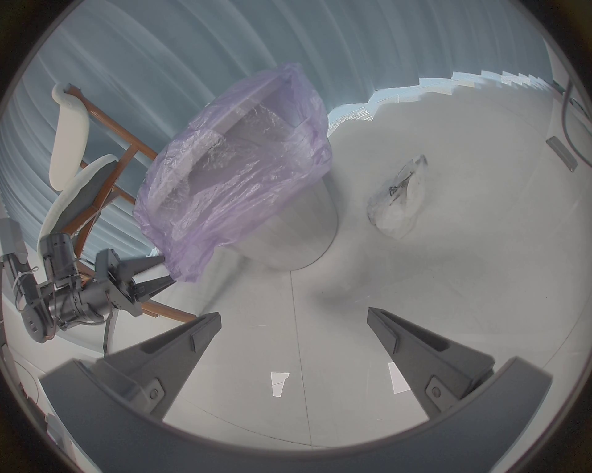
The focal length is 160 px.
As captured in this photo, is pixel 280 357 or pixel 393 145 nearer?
pixel 280 357

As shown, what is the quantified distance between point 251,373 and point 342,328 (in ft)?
0.528

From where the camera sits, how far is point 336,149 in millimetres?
397

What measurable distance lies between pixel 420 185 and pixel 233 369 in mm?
401

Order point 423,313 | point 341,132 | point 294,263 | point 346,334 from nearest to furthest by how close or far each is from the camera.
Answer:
point 423,313
point 346,334
point 294,263
point 341,132

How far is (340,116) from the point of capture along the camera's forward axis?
0.495m

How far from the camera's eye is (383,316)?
2.96 inches

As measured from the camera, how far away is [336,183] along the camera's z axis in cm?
34.1

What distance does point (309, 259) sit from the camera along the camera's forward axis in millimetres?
255

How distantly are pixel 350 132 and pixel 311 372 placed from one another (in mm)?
556

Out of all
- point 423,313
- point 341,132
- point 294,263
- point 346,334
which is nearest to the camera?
point 423,313

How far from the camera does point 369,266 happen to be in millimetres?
215

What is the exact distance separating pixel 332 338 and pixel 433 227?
8.27 inches

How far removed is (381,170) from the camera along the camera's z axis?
283mm

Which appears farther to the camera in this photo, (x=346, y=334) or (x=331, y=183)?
(x=331, y=183)

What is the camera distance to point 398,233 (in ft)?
0.685

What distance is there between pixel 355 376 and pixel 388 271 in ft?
0.456

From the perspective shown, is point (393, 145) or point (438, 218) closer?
point (438, 218)

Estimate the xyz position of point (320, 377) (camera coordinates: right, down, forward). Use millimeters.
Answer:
(32, 175, 157)

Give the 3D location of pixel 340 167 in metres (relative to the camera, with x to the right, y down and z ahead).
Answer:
(0.108, -0.167, 0.360)

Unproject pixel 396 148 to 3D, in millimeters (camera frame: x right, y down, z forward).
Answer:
(219, -191, 284)

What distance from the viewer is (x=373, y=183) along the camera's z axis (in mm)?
282

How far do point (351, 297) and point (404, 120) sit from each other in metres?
0.462
